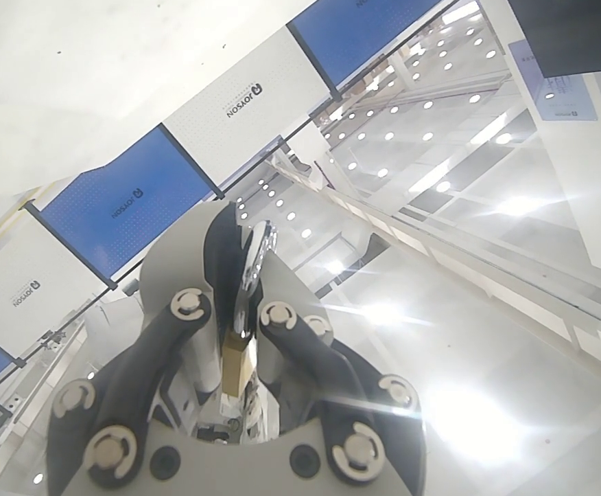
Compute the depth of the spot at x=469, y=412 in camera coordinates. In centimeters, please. The estimated depth of the spot at x=469, y=412 from the camera is 505.4 centimeters.
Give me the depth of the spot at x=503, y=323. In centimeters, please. In this image, the depth of the spot at x=503, y=323 is roughly 533.3 centimeters.
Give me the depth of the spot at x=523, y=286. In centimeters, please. The spot at x=523, y=286 is at a depth of 479.0 centimeters.
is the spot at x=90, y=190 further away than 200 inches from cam No.
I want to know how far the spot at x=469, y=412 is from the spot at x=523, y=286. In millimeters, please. The segment joining the spot at x=469, y=412 and the spot at x=523, y=286 has a length of 1931 millimeters.
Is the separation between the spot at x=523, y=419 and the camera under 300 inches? Yes.
